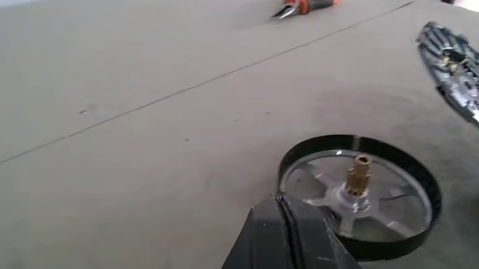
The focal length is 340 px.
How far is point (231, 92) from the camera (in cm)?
28.9
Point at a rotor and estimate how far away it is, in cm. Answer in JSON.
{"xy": [359, 193], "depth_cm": 18.0}
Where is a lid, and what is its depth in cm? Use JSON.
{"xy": [471, 74], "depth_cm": 20.7}
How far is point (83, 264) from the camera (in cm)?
16.0
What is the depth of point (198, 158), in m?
0.221
